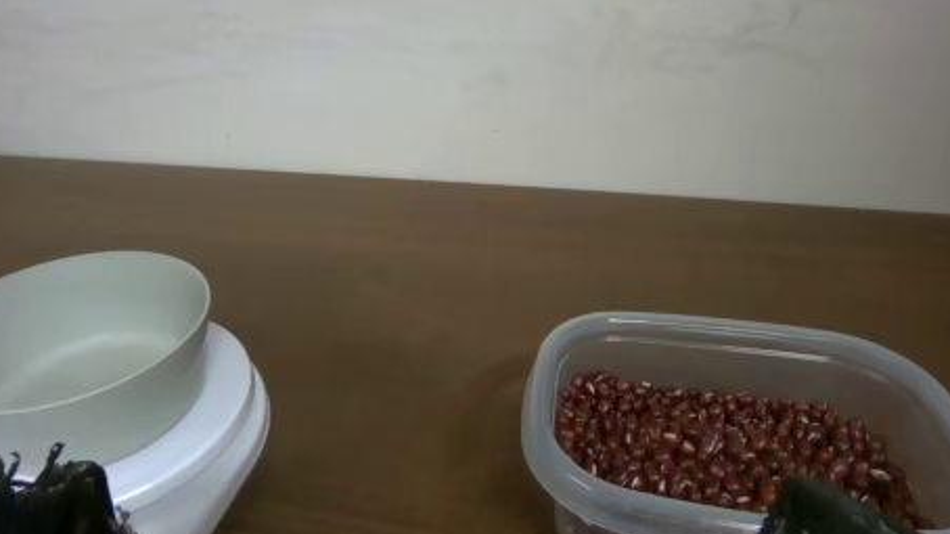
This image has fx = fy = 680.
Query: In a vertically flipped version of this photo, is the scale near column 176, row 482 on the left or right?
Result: left
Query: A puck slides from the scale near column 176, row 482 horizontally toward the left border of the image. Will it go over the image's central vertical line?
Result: no
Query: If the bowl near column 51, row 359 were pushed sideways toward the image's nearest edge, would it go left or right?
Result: left
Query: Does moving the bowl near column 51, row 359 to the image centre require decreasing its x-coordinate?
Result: no
